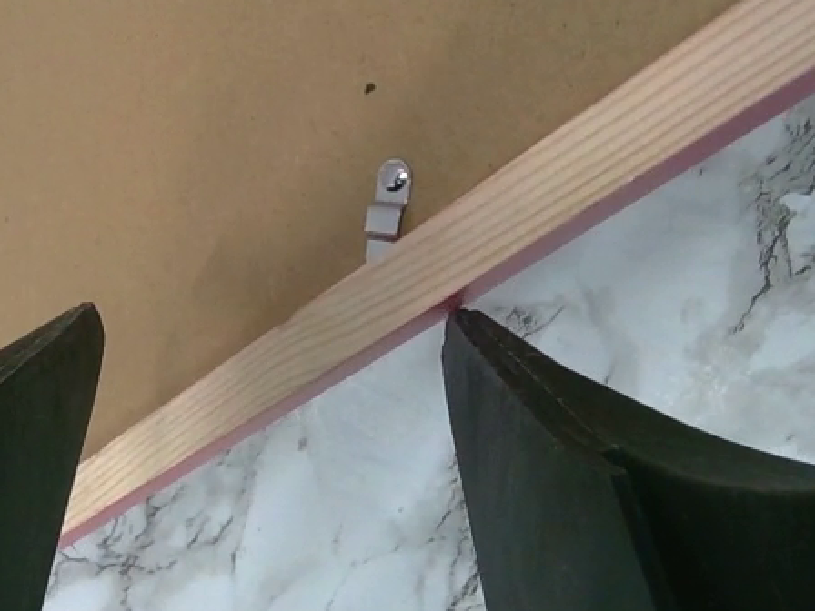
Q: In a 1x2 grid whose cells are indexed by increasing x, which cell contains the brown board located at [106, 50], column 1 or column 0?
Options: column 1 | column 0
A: column 0
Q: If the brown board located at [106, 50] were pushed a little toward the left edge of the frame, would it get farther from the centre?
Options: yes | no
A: yes
